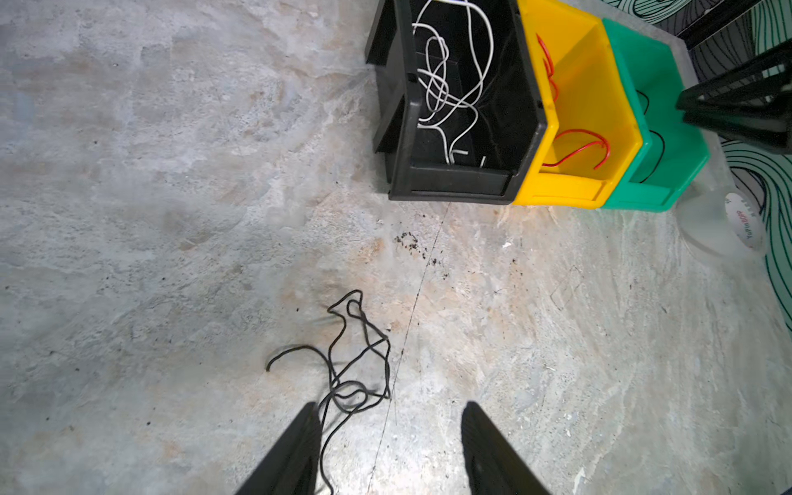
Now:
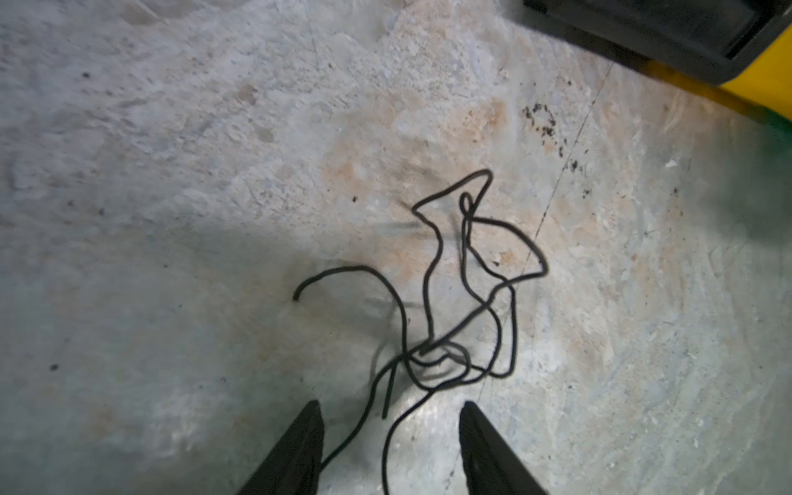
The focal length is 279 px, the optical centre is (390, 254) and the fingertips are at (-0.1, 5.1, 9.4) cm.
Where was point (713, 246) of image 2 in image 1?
[552, 290]
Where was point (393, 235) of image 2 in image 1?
[321, 325]
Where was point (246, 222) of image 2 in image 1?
[240, 333]
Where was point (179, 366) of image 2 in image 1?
[207, 415]
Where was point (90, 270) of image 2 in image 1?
[165, 371]
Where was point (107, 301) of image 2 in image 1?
[173, 385]
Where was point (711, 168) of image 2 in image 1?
[540, 240]
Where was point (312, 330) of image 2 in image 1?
[278, 386]
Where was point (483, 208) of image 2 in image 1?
[376, 299]
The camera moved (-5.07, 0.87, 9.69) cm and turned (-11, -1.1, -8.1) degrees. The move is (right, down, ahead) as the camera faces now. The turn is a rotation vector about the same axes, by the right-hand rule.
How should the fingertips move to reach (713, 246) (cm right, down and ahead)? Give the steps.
Match in image 1: (552, 290)
Lens distortion: small
With the camera's turn undone = (552, 290) rotated by (11, 1.1, 8.1) degrees = (554, 259)
Parallax in x = 554 − 713 = -159 px
Pixels from centre = 554 − 390 = 164 px
Depth = (focal length × move right − pixels from centre × move ahead) ÷ parallax = (279 × (-5.07) − 164 × 9.69) ÷ (-159) = (-1414.53 − 1589.16) ÷ (-159) = -3003.69 ÷ (-159) = 18.9 cm
Right of the camera = (x − centre x) × depth ÷ focal length = (713 − 390) × 18.9 ÷ 279 = 21.9 cm
Down from the camera = (y − centre y) × depth ÷ focal length = (246 − 254) × 18.9 ÷ 279 = -0.5 cm
Offset = (right, down, depth) − fingertips = (21.9, -0.5, 18.9) − (-0.1, 5.1, 9.4) = (22.0, -5.6, 9.5) cm
Would closing now pinch that exact spot? no
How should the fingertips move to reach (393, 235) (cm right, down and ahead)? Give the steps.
Match in image 1: (321, 325)
Lens distortion: small
With the camera's turn undone = (321, 325) rotated by (11, 1.1, 8.1) degrees = (323, 260)
Parallax in x = 323 − 393 = -70 px
Pixels from centre = 323 − 390 = -67 px
Depth = (focal length × move right − pixels from centre × move ahead) ÷ parallax = (279 × (-5.07) − (-67) × 9.69) ÷ (-70) = (-1414.53 − (-649.23)) ÷ (-70) = -765.3 ÷ (-70) = 10.9 cm
Right of the camera = (x − centre x) × depth ÷ focal length = (393 − 390) × 10.9 ÷ 279 = 0.1 cm
Down from the camera = (y − centre y) × depth ÷ focal length = (235 − 254) × 10.9 ÷ 279 = -0.7 cm
Offset = (right, down, depth) − fingertips = (0.1, -0.7, 10.9) − (-0.1, 5.1, 9.4) = (0.2, -5.8, 1.5) cm
Would closing now pinch that exact spot? no
